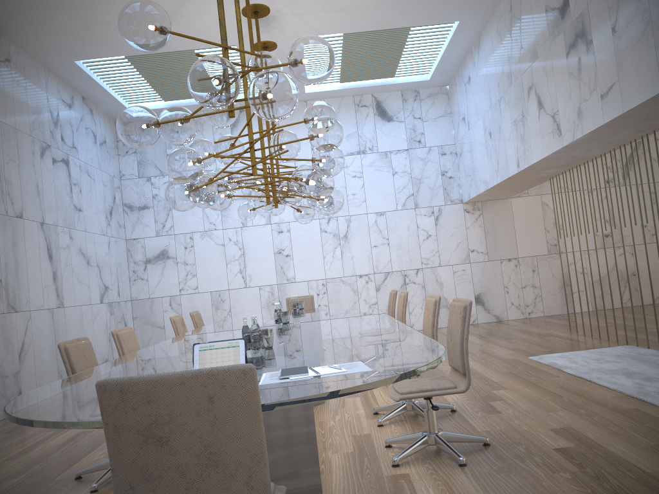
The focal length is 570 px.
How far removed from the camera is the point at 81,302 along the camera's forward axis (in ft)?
30.5

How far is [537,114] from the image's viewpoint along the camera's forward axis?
7.53m

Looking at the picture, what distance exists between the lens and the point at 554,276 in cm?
1176

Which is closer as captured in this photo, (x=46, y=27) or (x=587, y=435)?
(x=587, y=435)

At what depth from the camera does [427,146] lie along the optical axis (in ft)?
39.1

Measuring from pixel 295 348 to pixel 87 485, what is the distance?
1838 mm

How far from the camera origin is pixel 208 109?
4.20 metres

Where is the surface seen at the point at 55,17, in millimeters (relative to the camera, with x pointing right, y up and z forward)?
(-3551, 2983, 7401)

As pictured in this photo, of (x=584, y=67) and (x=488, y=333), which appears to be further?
(x=488, y=333)

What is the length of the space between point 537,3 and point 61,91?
739 cm

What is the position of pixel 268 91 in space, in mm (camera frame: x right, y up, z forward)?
(-322, 825, 3018)

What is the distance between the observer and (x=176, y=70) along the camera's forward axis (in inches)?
388

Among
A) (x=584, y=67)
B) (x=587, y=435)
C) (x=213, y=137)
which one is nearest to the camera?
(x=587, y=435)

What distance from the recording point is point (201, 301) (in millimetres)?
11678

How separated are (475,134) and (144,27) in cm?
829

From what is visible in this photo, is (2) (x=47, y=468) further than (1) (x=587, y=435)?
Yes

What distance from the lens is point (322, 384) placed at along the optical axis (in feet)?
7.03

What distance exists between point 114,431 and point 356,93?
425 inches

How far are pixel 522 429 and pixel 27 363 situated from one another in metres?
6.31

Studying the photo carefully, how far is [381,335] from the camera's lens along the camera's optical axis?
3.63 meters

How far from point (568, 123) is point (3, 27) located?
7.29 m

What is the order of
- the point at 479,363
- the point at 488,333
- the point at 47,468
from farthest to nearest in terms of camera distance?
the point at 488,333 → the point at 479,363 → the point at 47,468

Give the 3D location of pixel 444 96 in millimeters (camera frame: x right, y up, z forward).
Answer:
(2408, 3164, 11966)
